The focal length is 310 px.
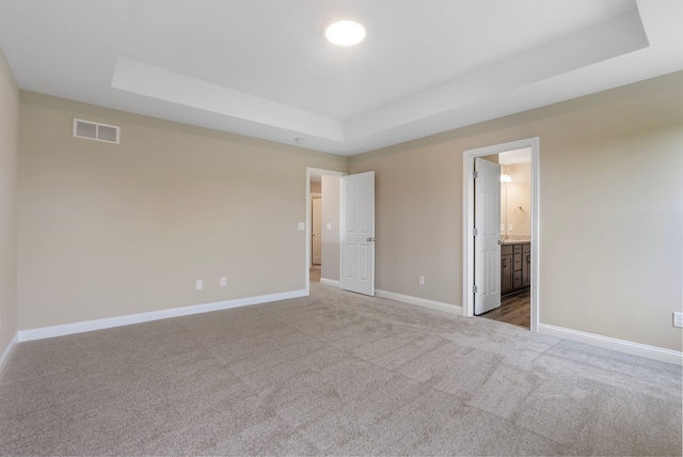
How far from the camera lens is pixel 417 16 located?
2307mm

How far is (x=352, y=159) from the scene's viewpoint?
5.62 meters

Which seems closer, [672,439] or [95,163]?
[672,439]

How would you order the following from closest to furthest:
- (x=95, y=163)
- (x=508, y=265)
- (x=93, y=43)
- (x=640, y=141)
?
(x=93, y=43) < (x=640, y=141) < (x=95, y=163) < (x=508, y=265)

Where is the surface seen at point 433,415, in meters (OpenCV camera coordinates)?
(0.54, 1.10, 1.81)

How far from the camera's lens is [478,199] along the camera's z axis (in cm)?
401

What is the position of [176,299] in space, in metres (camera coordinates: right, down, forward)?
(-2.05, 0.88, 3.83)

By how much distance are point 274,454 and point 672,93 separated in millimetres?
3936

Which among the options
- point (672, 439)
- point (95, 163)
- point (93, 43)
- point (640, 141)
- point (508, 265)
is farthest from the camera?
point (508, 265)

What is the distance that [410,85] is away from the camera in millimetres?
3445

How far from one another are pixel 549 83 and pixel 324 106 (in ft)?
8.11

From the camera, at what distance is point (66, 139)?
3.16m

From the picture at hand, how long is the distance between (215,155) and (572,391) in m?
4.38

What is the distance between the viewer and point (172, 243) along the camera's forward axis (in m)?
3.80

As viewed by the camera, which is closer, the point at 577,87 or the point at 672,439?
the point at 672,439

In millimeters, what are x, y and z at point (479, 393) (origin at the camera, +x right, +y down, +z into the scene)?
(922, 1100, 2055)

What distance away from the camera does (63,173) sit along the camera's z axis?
10.3 feet

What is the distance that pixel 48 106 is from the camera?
308 cm

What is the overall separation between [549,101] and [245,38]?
117 inches

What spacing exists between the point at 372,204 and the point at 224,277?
2502 millimetres

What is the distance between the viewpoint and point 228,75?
10.6 ft

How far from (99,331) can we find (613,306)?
5.05 m
